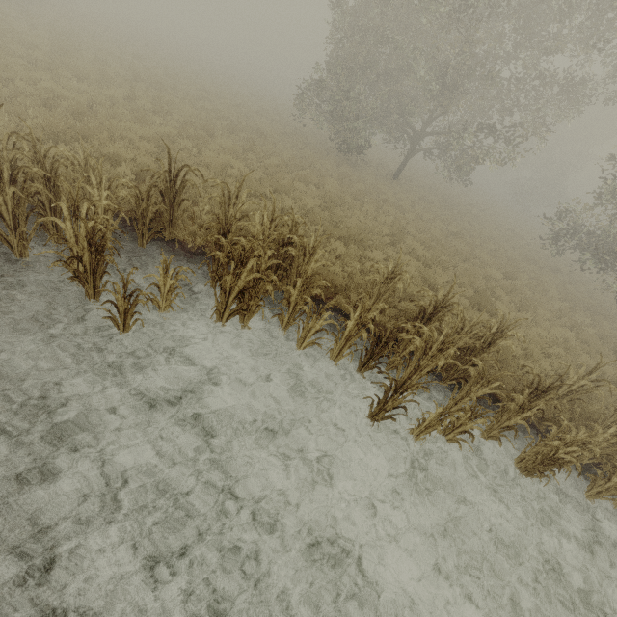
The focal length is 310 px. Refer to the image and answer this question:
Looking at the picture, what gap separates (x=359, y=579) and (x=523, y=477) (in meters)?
3.80

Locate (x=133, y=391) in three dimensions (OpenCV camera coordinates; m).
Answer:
(-2.40, 1.14, 4.23)

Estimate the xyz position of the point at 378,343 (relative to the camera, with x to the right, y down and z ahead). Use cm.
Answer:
(126, 63, 556)

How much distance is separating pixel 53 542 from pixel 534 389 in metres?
7.24

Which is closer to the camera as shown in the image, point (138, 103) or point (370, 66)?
point (138, 103)

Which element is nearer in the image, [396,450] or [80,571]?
[80,571]

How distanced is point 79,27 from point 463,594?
32.5 meters

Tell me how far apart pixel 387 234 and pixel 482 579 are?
1059cm

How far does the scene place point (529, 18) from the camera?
14.0 m

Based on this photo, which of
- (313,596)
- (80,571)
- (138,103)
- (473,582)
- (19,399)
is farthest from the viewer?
(138,103)

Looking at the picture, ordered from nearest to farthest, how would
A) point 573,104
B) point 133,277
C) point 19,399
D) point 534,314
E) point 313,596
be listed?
point 313,596
point 19,399
point 133,277
point 534,314
point 573,104

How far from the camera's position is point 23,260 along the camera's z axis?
5.09 metres

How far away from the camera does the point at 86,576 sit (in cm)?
284

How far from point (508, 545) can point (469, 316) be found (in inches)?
217

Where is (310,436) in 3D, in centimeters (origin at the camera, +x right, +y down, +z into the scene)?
(4, 198, 479)

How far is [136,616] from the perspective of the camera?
279cm

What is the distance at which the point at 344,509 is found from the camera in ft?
13.7

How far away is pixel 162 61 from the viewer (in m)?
23.4

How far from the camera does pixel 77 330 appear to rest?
457 centimetres

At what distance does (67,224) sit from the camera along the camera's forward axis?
445 centimetres
